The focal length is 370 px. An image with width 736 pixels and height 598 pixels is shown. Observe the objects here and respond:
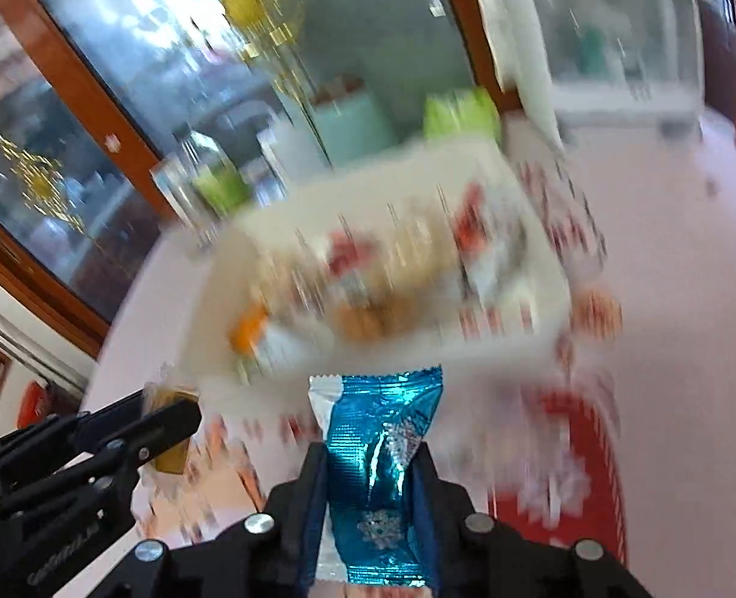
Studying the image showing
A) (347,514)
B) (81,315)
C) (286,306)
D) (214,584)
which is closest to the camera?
(214,584)

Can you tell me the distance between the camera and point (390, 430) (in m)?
0.110

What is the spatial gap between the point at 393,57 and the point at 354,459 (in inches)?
24.21

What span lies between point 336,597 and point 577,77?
0.578 m

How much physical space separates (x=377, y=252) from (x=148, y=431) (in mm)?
273

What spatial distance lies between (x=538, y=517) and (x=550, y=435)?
61 mm

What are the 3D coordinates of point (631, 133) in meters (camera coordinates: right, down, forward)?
(0.346, -0.239, 0.365)

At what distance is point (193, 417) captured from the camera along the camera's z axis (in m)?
0.159

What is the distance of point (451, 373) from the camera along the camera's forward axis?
247 millimetres

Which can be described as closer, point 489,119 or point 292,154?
point 489,119

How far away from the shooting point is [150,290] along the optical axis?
2.025 feet

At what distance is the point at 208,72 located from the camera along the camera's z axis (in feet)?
1.684

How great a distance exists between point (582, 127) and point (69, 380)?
1851mm

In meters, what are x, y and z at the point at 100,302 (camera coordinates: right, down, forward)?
(-0.955, -0.025, 1.075)

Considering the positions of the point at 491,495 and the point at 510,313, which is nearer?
the point at 491,495

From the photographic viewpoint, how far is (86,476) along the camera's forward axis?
0.090 meters

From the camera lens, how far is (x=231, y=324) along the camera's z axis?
38.0 centimetres

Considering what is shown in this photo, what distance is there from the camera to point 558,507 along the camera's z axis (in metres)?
0.197

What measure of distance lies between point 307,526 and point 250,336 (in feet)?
0.983

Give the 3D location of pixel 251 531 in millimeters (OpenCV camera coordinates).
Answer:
(-26, 50, 67)

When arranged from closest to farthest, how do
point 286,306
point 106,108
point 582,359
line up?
point 582,359 < point 286,306 < point 106,108

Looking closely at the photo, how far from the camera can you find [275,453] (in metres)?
0.305

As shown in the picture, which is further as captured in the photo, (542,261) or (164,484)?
(542,261)
